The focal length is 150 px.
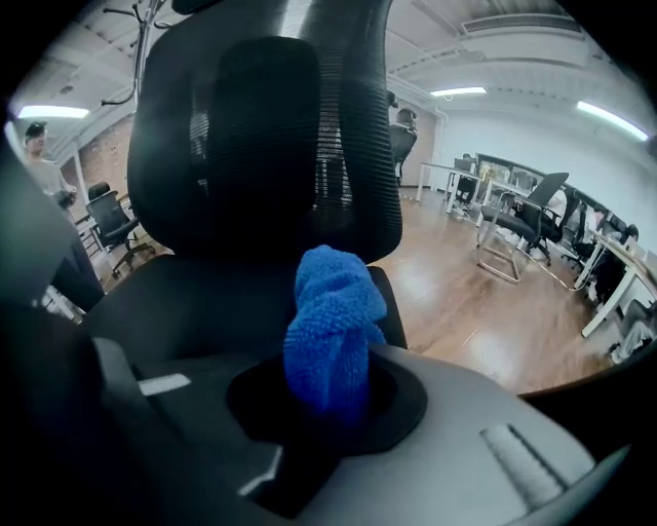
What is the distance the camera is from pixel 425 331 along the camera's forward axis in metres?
0.671

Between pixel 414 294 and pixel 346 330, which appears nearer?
pixel 346 330

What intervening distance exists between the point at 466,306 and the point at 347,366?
1.100m

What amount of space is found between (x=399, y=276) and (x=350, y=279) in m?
1.017

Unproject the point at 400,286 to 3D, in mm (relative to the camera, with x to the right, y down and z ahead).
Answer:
(445, 156, 926)

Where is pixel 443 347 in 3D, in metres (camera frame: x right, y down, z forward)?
(0.544, 0.415, 0.589)

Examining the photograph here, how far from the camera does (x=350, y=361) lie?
6.9 cm

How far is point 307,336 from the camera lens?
7.0 centimetres

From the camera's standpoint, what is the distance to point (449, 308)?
2.493 feet

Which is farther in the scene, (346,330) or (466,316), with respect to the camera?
(466,316)

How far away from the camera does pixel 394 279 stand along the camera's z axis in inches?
38.20

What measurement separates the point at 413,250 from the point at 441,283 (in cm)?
40.0

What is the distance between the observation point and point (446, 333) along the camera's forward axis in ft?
2.116

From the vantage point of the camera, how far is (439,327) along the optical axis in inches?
26.67

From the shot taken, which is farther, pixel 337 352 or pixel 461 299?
pixel 461 299

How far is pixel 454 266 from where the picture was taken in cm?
104.9

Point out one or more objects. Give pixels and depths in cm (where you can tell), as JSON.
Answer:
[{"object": "chair seat", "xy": [185, 304]}, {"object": "blue cloth", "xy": [331, 318], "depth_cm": 7.1}, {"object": "backrest", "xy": [267, 134]}]

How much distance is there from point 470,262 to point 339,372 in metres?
1.596
